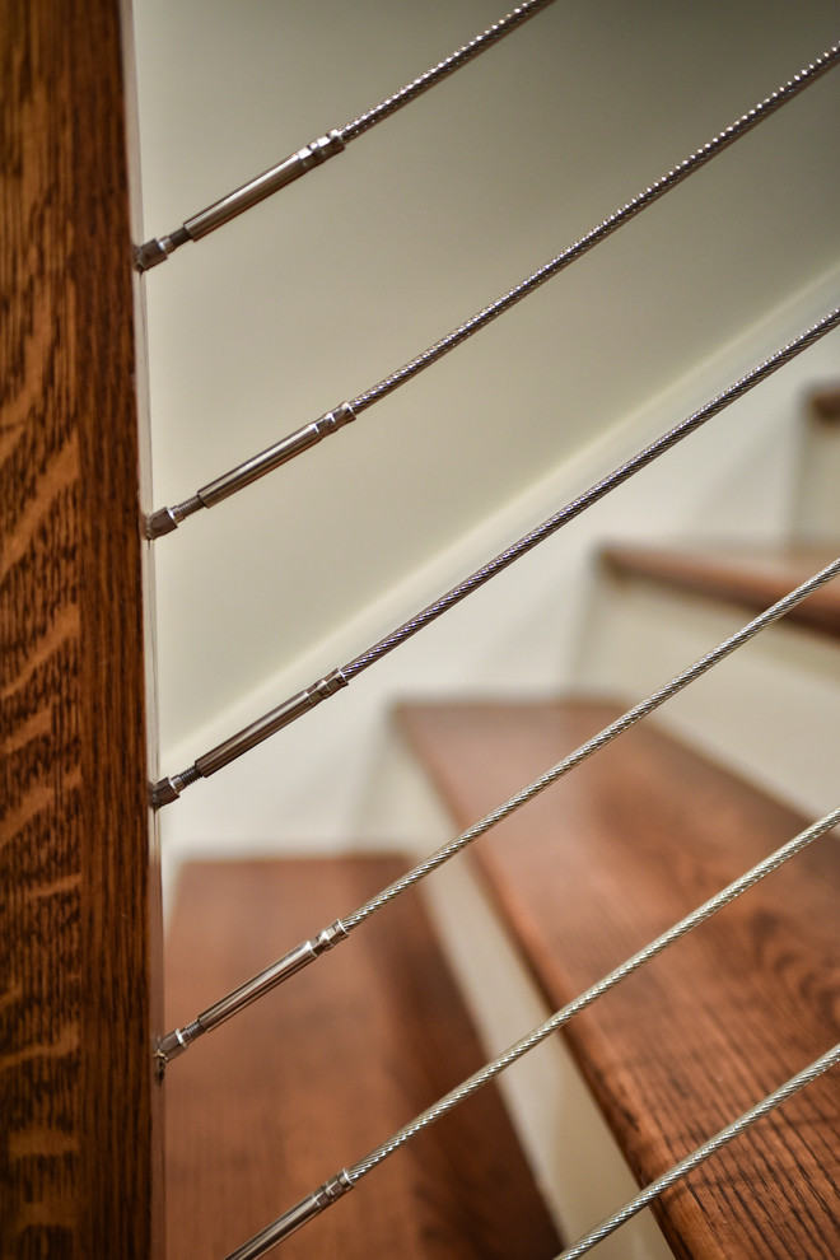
How broad is the metal cable terminal at [251, 471]?
Options: 1.9 cm | 0.9 cm
0.9 cm
real length of the metal cable terminal at [251, 471]?
Options: 10.5 cm | 19.2 cm | 3.1 cm | 5.7 cm
10.5 cm
What's the distance from my viewpoint to the metal cable terminal at [251, 471]?
Options: 66.7 cm | 125.4 cm
66.7 cm
